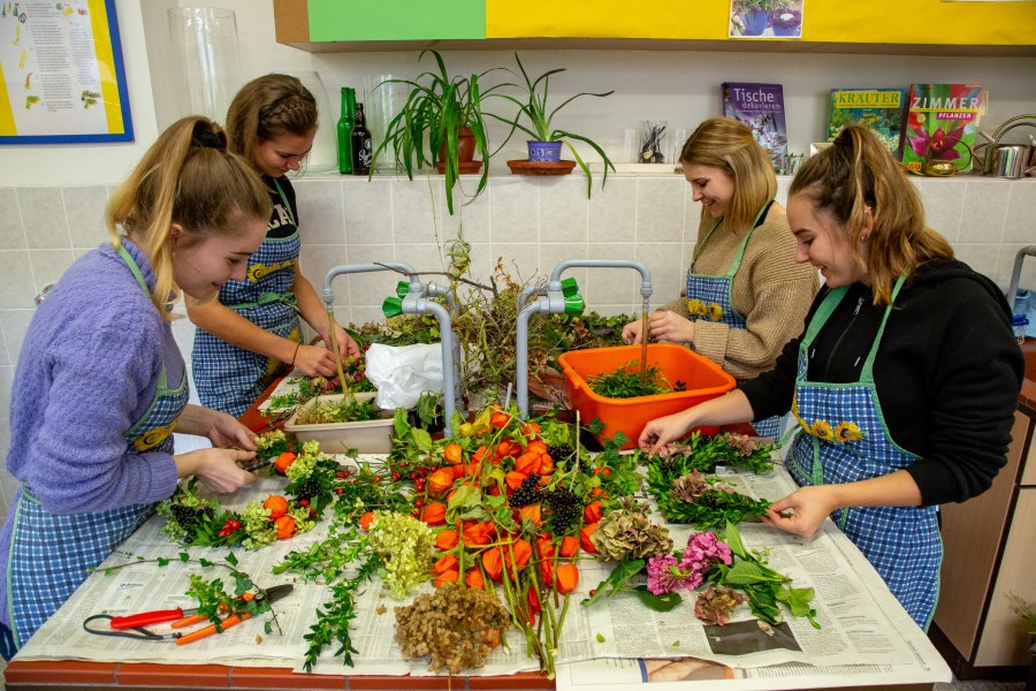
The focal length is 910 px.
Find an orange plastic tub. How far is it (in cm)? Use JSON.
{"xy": [640, 405], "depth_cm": 182.6}
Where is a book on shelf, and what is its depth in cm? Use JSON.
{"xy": [942, 124], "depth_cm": 292.3}
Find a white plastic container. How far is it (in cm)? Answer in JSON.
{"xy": [344, 431], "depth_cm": 183.6}
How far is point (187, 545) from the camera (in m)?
1.595
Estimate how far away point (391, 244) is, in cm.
290.6
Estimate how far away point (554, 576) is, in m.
1.471
